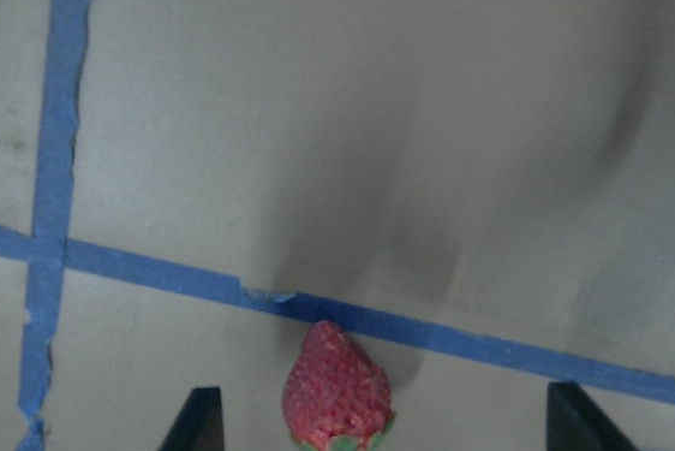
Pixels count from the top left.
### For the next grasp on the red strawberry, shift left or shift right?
Hmm, left.

